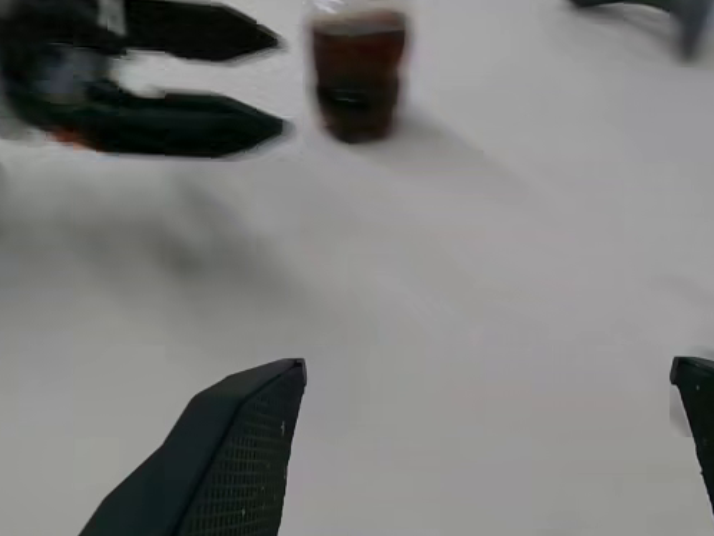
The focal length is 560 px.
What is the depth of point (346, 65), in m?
0.350
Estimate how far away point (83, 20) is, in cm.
21.7
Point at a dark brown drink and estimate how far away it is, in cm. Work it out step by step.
Position in the image: (359, 49)
Opposite edges: (358, 15), (367, 139)
Size in pixels = √((367 - 358)² + (139 - 15)²) = 124 px
Physical size ≈ 7.5 cm
Distance from the camera = focal length · physical size / size in pixels = 560 · 7.5 / 124 = 33.9 cm
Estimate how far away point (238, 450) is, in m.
0.071
